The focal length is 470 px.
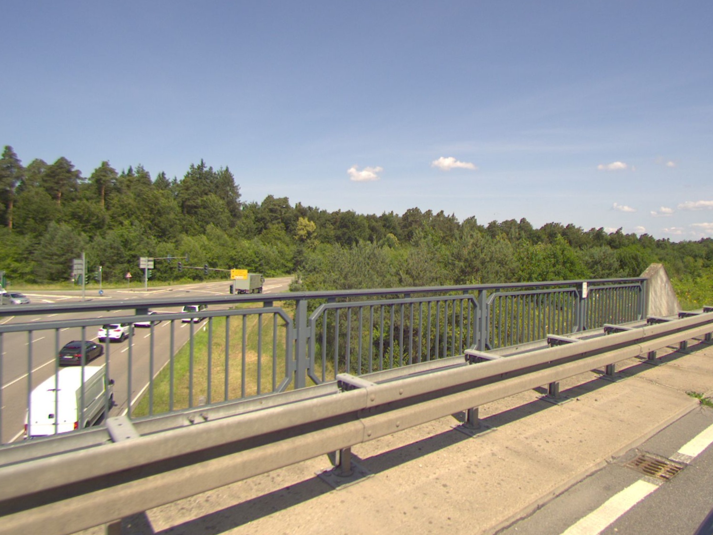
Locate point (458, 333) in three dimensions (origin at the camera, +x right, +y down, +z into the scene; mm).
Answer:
(2712, 1681, 12466)

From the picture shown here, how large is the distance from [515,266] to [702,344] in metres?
37.1

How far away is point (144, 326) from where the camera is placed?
1923 inches

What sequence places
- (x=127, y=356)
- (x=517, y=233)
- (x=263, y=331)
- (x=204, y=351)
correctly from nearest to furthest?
(x=127, y=356)
(x=204, y=351)
(x=263, y=331)
(x=517, y=233)

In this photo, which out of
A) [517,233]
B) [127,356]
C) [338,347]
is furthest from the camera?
[517,233]

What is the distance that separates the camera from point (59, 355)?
32.7 metres

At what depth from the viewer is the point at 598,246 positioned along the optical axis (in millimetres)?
65147

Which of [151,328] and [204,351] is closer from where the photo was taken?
[204,351]

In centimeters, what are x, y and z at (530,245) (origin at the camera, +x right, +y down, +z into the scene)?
(1672, -204, 4452)

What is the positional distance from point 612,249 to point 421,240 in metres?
32.0

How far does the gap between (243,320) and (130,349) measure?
2135 centimetres

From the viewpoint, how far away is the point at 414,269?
1416 inches

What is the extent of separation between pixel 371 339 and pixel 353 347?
244 inches

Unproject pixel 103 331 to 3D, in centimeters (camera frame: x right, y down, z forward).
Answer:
(-2140, 525, 4053)

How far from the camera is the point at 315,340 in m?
43.5

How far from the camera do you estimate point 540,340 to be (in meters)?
10.4

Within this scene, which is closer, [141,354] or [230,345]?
[141,354]

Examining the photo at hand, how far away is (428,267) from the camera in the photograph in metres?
36.4

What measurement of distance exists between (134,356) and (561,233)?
47.2 meters

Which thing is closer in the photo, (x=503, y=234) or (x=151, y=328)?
(x=503, y=234)

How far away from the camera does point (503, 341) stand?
1224cm

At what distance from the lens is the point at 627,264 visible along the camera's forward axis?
70.7m

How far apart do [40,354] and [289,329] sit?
23617mm
